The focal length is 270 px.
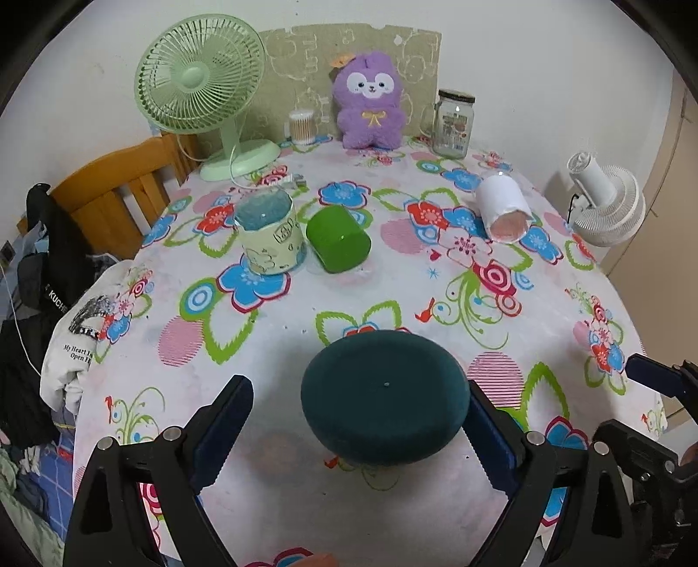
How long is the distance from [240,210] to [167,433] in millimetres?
218

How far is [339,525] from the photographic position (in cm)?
13.7

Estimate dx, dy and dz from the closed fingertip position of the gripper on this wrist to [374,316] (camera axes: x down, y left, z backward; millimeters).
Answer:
(-24, -21, -110)

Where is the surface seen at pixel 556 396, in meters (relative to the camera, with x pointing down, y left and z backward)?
(0.084, -0.188, -0.183)

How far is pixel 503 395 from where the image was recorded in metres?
0.190

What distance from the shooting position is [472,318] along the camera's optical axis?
23.7 cm

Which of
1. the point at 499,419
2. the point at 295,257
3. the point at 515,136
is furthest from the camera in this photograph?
the point at 515,136

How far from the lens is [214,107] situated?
0.293m

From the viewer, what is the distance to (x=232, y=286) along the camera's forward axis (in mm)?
265

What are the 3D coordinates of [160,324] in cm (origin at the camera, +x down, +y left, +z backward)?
(2.2, 20.6, -23.7)

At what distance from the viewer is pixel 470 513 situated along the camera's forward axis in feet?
0.445

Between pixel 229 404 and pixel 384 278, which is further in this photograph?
pixel 384 278

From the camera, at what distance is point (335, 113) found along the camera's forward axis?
49.9 centimetres

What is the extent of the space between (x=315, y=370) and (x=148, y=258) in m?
0.357

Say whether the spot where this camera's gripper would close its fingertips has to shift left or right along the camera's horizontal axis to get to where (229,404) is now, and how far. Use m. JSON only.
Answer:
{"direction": "left", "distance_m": 0.046}

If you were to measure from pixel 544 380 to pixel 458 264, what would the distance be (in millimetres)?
153

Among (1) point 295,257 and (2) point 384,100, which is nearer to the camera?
(1) point 295,257

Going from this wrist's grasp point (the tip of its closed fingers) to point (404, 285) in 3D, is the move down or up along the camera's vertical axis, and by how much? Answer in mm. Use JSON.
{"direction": "up", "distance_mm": 53}

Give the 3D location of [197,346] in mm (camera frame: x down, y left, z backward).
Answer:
(39, 146, -223)

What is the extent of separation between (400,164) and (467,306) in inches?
12.59

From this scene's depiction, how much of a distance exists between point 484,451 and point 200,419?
0.101 m

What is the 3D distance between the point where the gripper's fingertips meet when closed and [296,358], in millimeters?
98

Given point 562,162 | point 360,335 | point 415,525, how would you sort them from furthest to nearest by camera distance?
point 562,162
point 415,525
point 360,335

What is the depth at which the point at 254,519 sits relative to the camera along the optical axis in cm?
13.7

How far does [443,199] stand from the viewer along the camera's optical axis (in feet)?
1.179

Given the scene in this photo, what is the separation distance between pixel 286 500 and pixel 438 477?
0.109m

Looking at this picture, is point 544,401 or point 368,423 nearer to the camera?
point 368,423
